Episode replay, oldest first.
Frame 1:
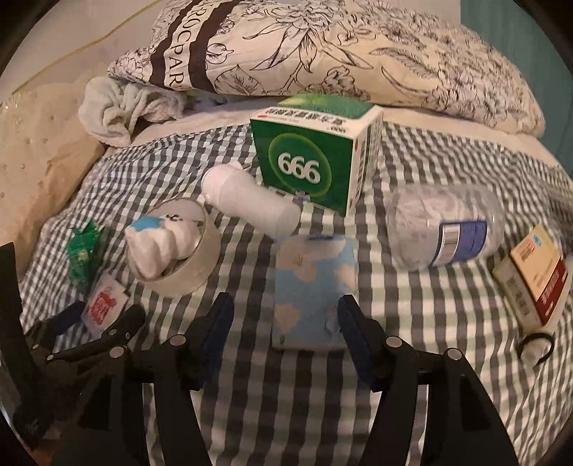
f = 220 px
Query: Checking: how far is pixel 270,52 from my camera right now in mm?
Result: 240
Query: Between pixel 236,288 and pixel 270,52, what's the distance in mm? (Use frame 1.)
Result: 326
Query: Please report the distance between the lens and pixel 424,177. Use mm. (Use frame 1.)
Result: 195
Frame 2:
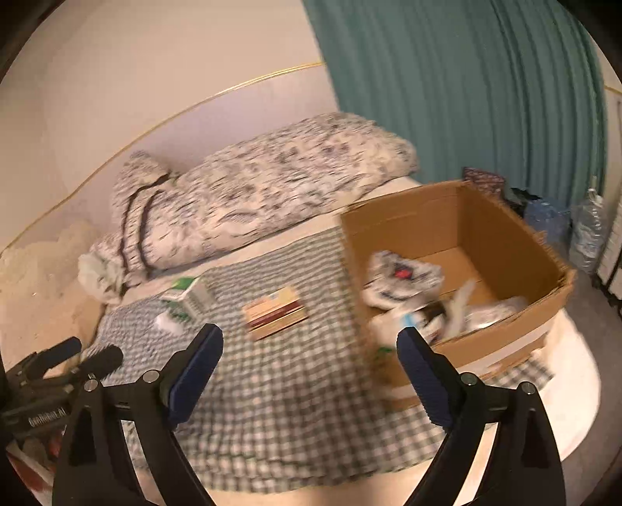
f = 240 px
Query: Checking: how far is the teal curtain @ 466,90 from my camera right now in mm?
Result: 1097
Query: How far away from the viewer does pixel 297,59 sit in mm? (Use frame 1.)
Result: 246
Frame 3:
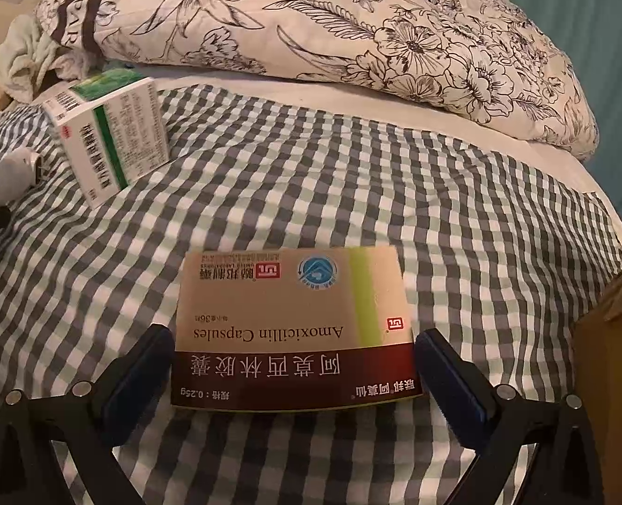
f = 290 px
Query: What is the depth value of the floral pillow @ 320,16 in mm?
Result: 249
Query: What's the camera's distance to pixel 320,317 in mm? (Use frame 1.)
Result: 118
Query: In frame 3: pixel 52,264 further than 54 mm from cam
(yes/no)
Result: Yes.
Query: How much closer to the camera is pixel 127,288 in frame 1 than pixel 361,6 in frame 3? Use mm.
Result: 93
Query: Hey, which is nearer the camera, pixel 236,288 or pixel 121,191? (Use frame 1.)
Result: pixel 236,288
